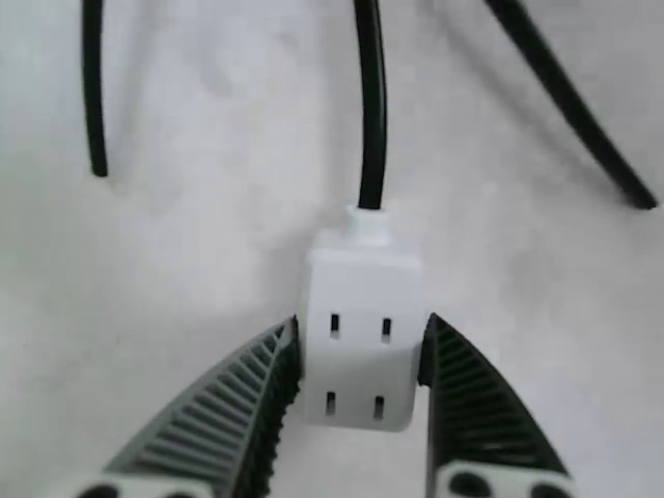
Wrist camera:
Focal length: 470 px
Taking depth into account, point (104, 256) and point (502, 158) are 10 cm apart.
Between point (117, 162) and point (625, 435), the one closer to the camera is point (117, 162).
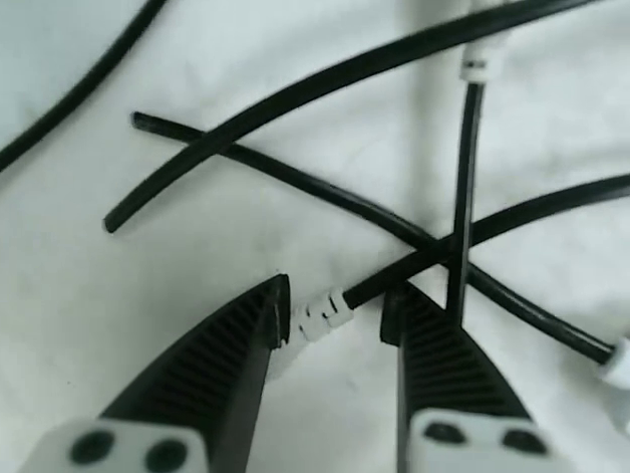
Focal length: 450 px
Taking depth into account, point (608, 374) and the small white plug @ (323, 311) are 9 cm apart.
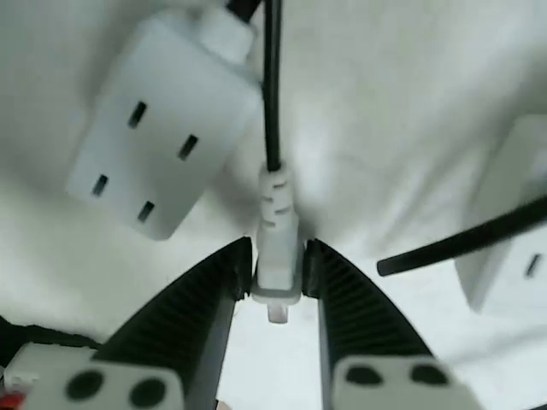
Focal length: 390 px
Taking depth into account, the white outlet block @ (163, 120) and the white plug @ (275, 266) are 5 cm apart.
